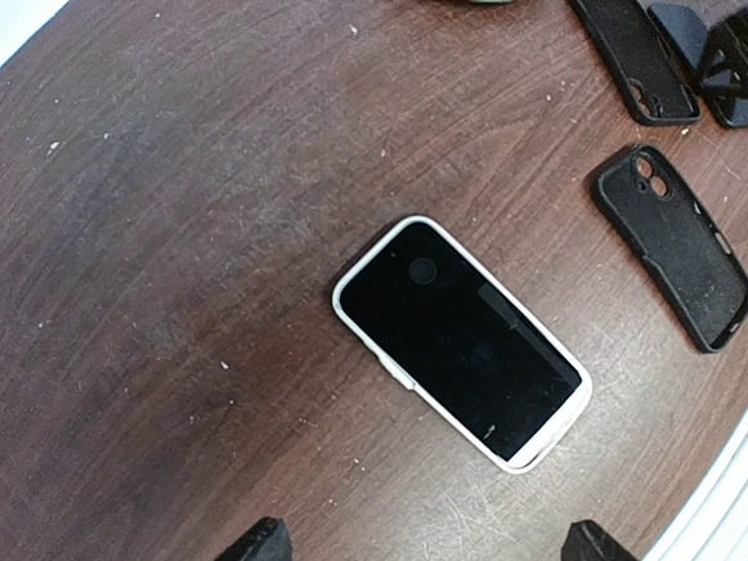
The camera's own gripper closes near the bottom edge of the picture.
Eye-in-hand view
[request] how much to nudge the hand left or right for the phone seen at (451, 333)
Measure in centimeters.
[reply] 1.2 cm right
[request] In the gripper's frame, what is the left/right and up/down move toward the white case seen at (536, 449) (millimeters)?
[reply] 62 mm right / 77 mm down
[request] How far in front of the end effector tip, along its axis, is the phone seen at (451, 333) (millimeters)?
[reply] Roughly 151 mm
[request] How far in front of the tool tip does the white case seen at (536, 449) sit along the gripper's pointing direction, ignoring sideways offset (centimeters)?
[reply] Roughly 12.2 cm
